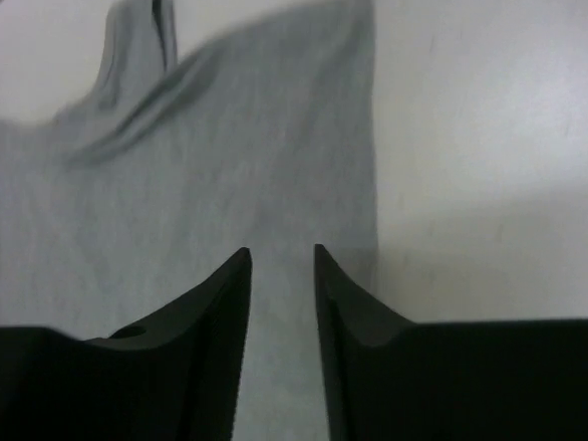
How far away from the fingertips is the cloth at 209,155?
5.5 in
